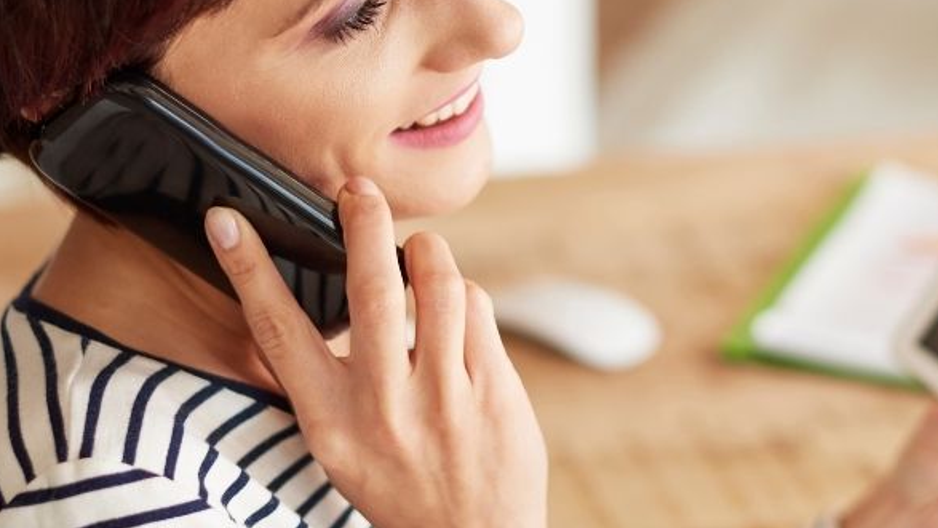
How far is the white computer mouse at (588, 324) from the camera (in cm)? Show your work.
Endpoints: (495, 293), (658, 348)
Actual size ≈ 10.5 cm
Size in the image = √((658 − 495)² + (348 − 293)²) = 172 px
Focal length ≈ 1840 px
Depth = focal length × actual size / size in the image = 1840 × 10.5 / 172 = 112.3 cm
